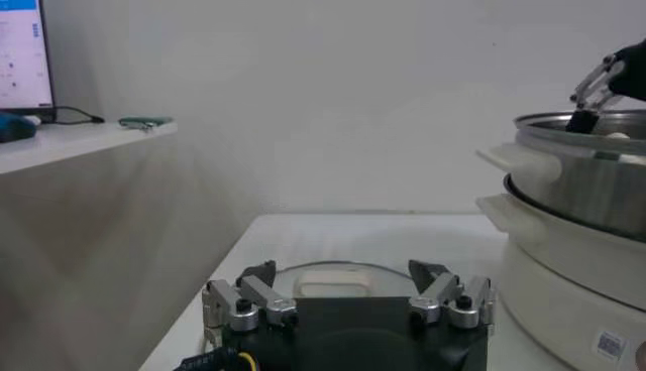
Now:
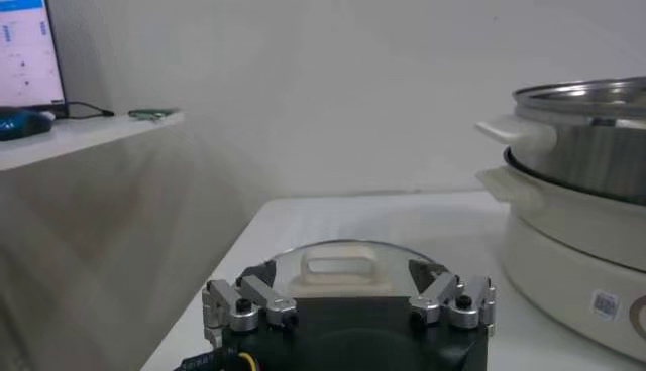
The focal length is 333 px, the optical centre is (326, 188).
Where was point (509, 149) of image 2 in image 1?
[509, 177]
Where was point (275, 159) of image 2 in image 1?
[268, 173]
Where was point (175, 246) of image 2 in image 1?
[161, 258]
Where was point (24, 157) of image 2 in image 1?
[2, 166]
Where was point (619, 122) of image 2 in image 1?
[623, 157]
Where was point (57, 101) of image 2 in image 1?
[44, 105]
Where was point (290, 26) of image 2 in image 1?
[289, 40]
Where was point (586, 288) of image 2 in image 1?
[589, 326]
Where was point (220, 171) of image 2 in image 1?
[212, 183]
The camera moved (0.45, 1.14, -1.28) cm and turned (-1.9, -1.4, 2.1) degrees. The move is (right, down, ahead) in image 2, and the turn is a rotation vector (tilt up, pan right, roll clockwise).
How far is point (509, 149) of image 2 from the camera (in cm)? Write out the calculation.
Same point in image 1: (509, 177)
Lens distortion: small
Without the rotation = (509, 177) rotated by (1.9, 1.4, -2.1) degrees = (519, 159)
Shift in x = 519 − 509 = 10 px
Pixels from centre = 519 − 326 = 193 px
Depth = (focal length × move right − pixels from centre × move ahead) ÷ shift = (333 × 0.45 − 193 × (-1.28)) ÷ 10 = (149.85 − (-247.04)) ÷ 10 = 396.89 ÷ 10 = 39.7 cm
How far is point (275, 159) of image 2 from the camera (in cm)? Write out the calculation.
Same point in image 1: (268, 173)
Lens distortion: small
Without the rotation = (268, 173) rotated by (1.9, 1.4, -2.1) degrees = (276, 164)
Shift in y = 164 − 159 = 5 px, too small to triangulate
Depth ≈ 71.4 cm
